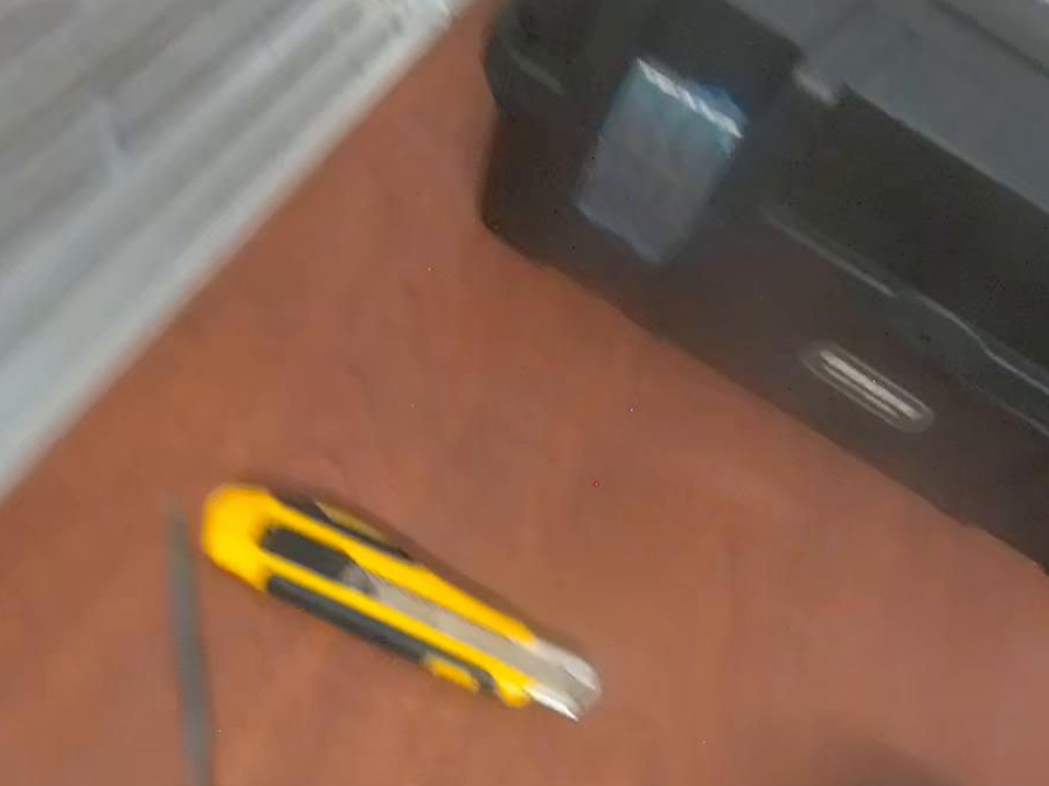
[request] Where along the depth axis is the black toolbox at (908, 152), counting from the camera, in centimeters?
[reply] It's 27.2 cm away.
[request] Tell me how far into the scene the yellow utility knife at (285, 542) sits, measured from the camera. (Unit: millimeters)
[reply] Roughly 295 mm.
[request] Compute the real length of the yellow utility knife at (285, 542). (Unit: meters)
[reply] Roughly 0.166 m at its longest.
